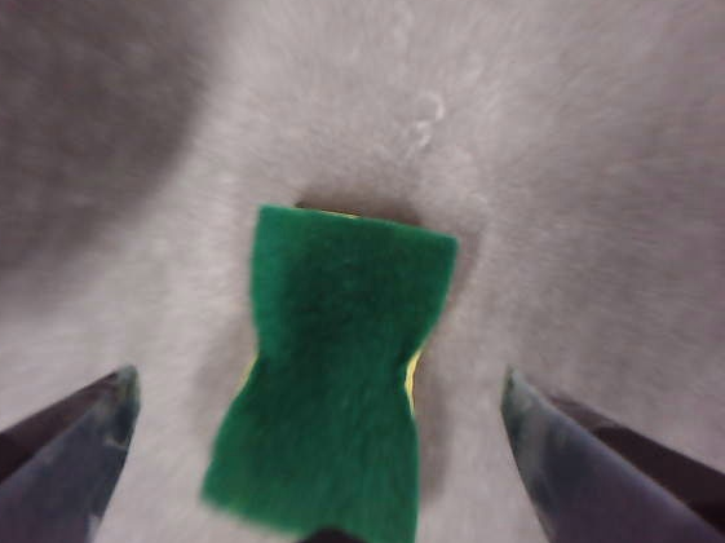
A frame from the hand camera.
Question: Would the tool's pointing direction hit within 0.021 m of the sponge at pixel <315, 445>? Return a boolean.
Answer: False

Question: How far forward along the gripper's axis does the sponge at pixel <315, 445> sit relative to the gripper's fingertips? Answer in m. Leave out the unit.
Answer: 0.034

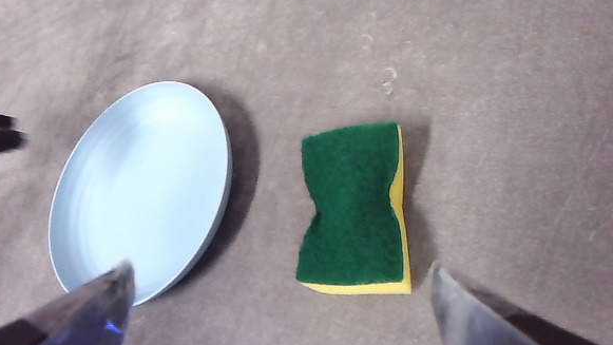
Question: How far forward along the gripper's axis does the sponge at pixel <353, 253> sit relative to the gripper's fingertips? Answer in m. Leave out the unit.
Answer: 0.127

